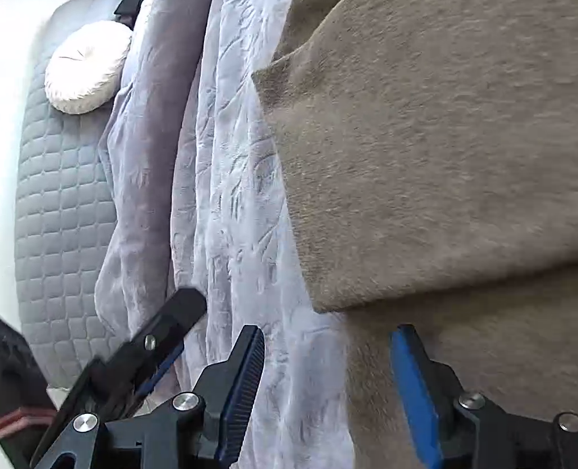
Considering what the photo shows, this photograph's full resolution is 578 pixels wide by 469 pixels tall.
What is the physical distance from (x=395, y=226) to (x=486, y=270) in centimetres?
3.9

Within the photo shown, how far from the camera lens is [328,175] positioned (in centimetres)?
14.8

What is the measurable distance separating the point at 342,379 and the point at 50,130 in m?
1.269

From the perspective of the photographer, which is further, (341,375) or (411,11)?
(341,375)

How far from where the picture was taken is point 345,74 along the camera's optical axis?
138 millimetres

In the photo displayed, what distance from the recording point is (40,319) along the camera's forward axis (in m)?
0.897

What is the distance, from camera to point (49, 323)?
90.4 centimetres

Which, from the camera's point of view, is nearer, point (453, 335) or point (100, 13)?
point (453, 335)

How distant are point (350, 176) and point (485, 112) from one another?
0.206ft

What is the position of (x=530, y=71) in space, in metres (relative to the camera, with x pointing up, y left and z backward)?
(0.045, -0.064, -0.070)

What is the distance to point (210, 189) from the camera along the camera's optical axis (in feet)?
0.923

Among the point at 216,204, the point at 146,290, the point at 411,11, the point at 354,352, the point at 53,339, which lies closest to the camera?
the point at 411,11

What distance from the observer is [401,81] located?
0.114 m

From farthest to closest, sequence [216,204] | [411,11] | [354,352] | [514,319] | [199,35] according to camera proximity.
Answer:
[199,35] > [216,204] > [354,352] > [411,11] > [514,319]

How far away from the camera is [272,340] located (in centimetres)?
24.3

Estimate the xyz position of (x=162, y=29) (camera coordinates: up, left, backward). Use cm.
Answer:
(24.0, 15.4, -34.1)

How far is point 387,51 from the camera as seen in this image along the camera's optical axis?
11.8 cm

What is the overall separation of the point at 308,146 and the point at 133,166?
0.333m

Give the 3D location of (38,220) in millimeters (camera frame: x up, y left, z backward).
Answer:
(53, 827, -932)

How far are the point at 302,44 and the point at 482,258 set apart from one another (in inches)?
5.50

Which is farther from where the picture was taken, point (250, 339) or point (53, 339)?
point (53, 339)

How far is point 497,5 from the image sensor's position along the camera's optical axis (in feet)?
0.248

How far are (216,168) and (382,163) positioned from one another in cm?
17.0
